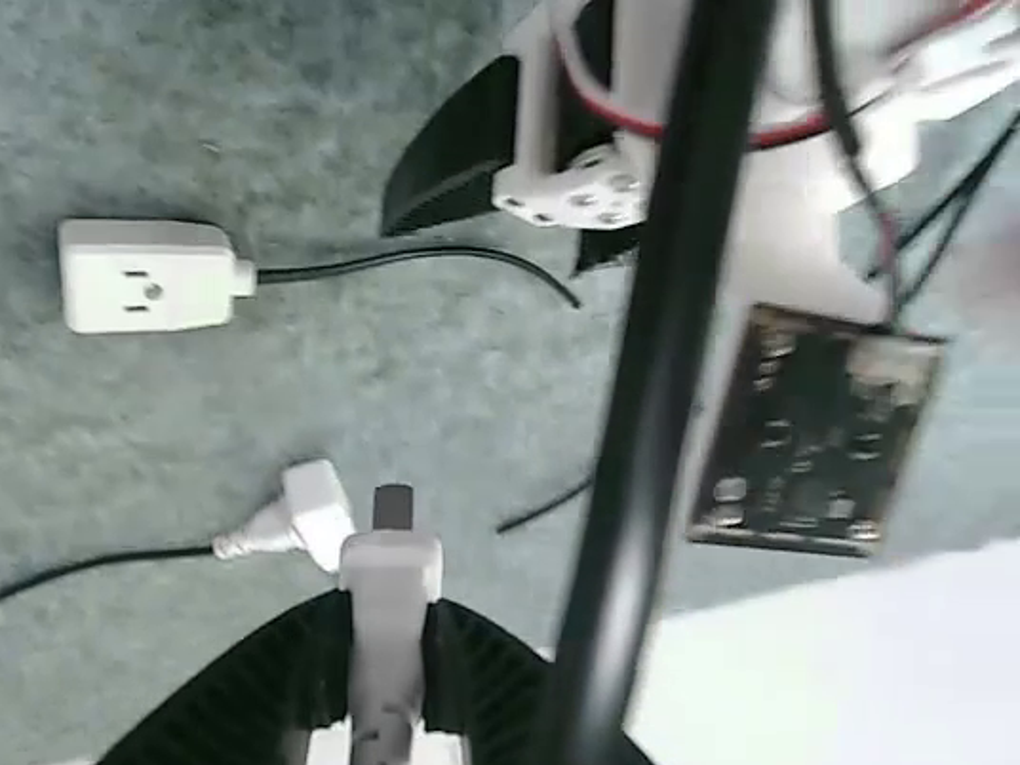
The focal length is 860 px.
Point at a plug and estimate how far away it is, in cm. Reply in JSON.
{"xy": [134, 276], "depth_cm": 25.9}
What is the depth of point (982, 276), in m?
0.418
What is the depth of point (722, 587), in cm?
58.7
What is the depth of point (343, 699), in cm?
12.2
